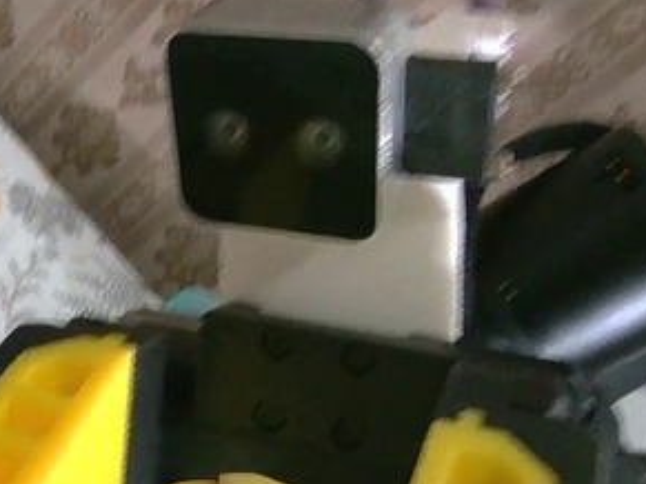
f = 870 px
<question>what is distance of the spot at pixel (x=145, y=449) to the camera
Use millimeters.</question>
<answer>173</answer>
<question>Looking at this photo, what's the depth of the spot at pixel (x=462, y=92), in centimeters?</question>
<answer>15.2</answer>
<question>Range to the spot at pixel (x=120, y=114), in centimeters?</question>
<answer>73.7</answer>
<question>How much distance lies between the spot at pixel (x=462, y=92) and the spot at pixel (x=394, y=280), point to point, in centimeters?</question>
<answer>4.1</answer>
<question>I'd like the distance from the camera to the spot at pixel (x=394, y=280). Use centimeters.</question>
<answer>17.4</answer>
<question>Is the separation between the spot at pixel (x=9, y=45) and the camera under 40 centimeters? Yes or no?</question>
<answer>no</answer>
